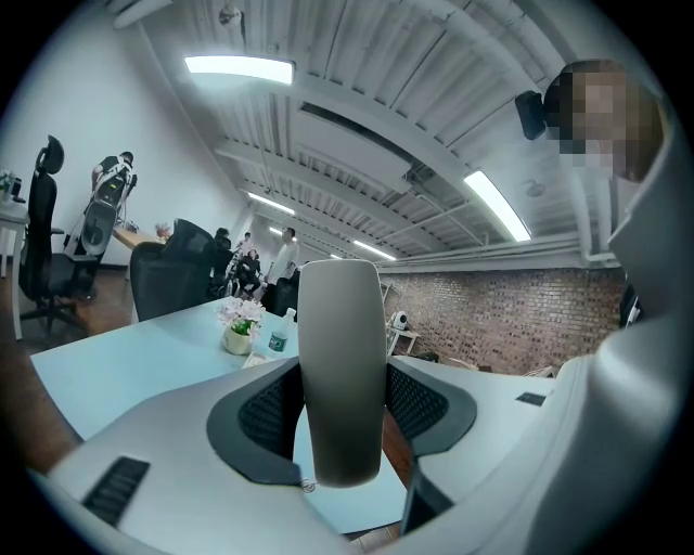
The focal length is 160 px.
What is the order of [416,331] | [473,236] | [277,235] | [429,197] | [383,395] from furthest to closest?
1. [277,235]
2. [416,331]
3. [473,236]
4. [429,197]
5. [383,395]

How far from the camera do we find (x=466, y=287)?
9.575ft

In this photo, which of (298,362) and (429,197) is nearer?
(298,362)

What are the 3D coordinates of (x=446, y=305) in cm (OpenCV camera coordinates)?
(220.3, 67.7, 321.6)

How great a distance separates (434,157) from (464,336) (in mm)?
2936

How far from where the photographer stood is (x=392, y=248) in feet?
16.522

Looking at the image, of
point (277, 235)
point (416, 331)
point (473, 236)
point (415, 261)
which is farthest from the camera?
point (277, 235)

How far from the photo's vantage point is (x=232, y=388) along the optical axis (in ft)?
0.171

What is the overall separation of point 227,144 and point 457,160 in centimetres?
383.3

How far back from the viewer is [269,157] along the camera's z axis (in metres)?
2.525

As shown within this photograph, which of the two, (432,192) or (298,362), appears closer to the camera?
(298,362)

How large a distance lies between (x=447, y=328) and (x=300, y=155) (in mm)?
4340

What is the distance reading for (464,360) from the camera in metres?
2.310

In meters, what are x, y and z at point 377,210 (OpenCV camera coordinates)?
(0.666, -1.299, 3.185)

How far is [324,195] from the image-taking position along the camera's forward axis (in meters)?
3.630

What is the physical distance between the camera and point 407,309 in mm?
4248

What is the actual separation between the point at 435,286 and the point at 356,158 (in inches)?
131.01

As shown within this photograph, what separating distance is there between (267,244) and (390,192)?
13.916 feet

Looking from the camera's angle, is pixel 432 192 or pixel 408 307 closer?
pixel 432 192

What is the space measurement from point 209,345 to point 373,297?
66.4 cm

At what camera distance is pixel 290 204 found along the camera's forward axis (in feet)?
13.983

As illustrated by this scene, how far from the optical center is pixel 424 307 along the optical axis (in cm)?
374.9

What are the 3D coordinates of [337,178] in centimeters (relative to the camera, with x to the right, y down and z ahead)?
(-14.2, -182.5, 284.5)
